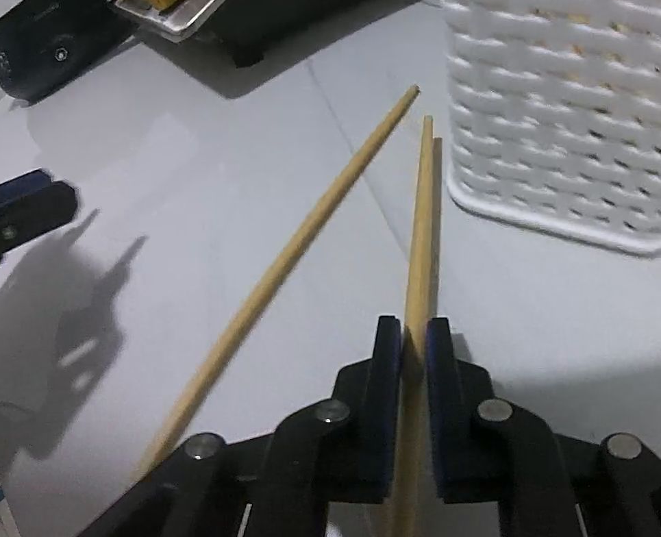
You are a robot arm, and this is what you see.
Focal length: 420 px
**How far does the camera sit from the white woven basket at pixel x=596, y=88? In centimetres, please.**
approx. 9.0 cm

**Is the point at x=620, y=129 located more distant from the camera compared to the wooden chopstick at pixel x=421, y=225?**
no

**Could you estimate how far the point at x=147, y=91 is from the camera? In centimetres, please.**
approx. 31.2 cm

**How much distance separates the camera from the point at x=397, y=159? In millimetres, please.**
approx. 191 mm

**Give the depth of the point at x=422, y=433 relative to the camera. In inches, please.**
approx. 4.6 in

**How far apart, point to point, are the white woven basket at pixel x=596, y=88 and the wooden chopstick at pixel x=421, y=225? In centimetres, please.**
approx. 8.2 cm

